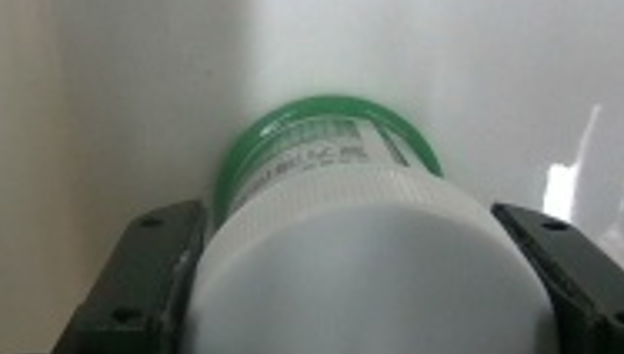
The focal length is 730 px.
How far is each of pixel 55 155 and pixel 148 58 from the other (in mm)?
24

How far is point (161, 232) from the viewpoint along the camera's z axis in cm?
9.3

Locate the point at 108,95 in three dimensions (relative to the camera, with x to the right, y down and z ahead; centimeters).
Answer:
(-3.5, -1.4, 12.3)

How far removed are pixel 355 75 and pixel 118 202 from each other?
4.8 cm

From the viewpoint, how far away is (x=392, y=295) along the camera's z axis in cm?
7.4

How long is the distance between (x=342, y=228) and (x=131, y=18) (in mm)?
64

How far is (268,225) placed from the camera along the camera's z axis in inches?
2.90

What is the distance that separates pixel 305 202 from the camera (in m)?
0.074

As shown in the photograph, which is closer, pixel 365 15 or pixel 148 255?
pixel 148 255

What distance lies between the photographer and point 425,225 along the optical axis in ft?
0.239

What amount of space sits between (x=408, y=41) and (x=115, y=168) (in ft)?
0.180

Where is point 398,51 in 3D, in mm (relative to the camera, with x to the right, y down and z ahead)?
(14, -20, 122)

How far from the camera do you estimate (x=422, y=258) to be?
0.073 meters

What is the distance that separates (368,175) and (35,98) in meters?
0.070

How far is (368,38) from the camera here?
12.1cm

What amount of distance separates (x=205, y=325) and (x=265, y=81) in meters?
0.057

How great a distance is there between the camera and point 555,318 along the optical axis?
78 mm

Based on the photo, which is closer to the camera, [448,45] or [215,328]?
[215,328]

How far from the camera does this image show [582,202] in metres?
0.133

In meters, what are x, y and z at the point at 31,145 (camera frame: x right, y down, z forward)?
(-0.049, -0.005, 0.125)

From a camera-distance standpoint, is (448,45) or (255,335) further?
(448,45)
